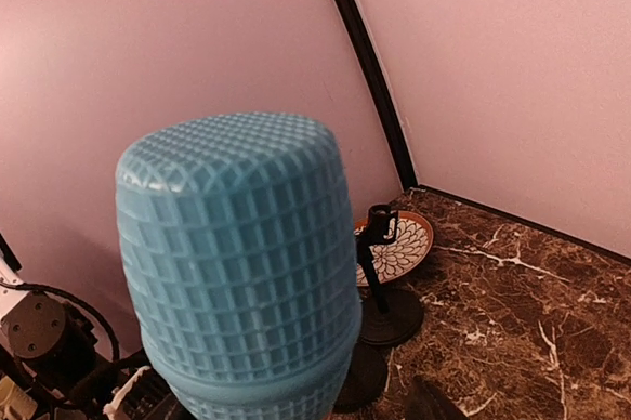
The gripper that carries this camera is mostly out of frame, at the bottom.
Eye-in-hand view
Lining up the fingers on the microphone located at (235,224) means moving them 0.9 cm to the left and 6.6 cm up.
